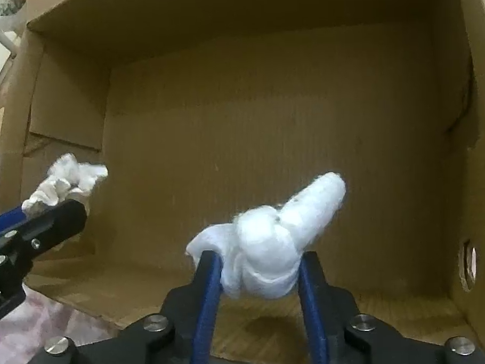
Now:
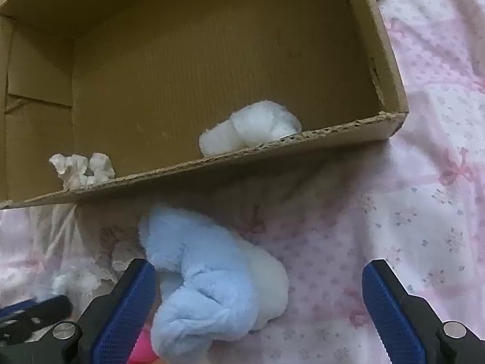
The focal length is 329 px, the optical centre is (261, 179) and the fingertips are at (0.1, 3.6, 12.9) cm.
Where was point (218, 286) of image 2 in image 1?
out of view
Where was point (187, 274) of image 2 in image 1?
out of view
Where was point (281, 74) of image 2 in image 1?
[352, 191]
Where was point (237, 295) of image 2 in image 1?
out of view
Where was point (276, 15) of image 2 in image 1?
[360, 117]
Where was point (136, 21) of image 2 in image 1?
[190, 69]
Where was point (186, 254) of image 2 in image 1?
out of view
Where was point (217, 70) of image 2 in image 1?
[277, 166]
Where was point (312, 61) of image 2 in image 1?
[387, 187]
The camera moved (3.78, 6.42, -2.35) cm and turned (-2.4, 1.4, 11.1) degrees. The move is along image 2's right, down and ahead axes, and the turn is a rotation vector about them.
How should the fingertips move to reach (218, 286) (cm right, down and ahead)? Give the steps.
Match in image 1: out of view, so can't triangulate
Depth by eye ≈ 14.0 cm
Right of the camera ≈ -1.9 cm
Down from the camera ≈ 4.7 cm
Offset = (right, down, depth) - fingertips = (-1.9, 4.7, 14.0) - (0.1, 3.6, 12.9) = (-2.0, 1.1, 1.1) cm
Is that point where the fingertips would close? maybe
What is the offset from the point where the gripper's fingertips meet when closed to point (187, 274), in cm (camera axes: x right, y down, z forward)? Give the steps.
Match in image 1: out of view, so can't triangulate
Depth by eye ≈ 14.9 cm
Right of the camera ≈ -3.5 cm
Down from the camera ≈ 4.5 cm
Offset = (right, down, depth) - fingertips = (-3.5, 4.5, 14.9) - (0.1, 3.6, 12.9) = (-3.6, 0.9, 2.0) cm
Is that point where the fingertips would close? no
